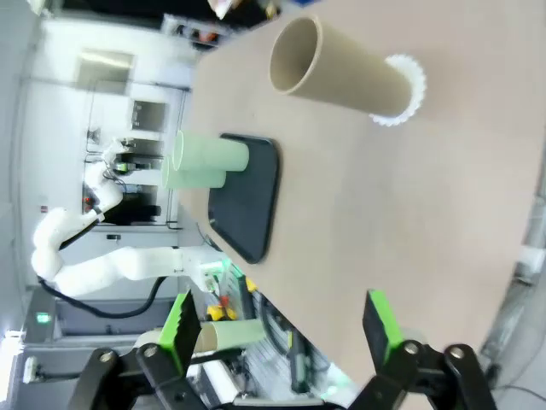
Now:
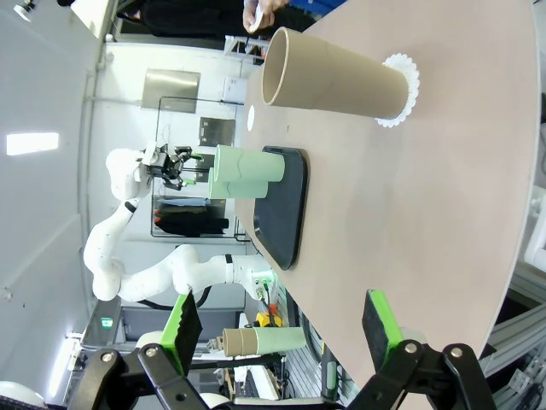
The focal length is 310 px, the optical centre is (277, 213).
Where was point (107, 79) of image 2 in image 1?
[39, 58]
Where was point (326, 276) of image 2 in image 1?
[305, 271]
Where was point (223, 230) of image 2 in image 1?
[155, 217]
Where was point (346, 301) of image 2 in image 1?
[333, 297]
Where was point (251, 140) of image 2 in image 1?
[203, 126]
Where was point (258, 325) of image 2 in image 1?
[210, 318]
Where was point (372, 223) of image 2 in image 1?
[364, 219]
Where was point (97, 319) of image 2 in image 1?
[33, 315]
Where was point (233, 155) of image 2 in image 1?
[196, 143]
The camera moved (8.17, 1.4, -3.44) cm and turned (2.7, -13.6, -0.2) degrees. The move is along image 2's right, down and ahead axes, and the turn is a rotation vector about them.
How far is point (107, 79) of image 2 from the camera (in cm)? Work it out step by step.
Same point in image 1: (39, 58)
Lens distortion: too large to triangulate
Estimated depth ≈ 367.4 cm
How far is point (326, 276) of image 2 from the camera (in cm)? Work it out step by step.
Same point in image 1: (305, 271)
Lens distortion: small
Corrected for the turn = (305, 271) rotated by (-2.7, 13.6, 0.2) degrees = (383, 290)
Shift in x = 383 − 326 = 57 px
Pixels from centre = 383 − 277 = 106 px
Depth = (focal length × move right − pixels from centre × move ahead) / shift = (310 × 8.17 − 106 × (-3.44)) / 57 = (2532.7 − (-364.64)) / 57 = 2897.34 / 57 = 50.8 cm
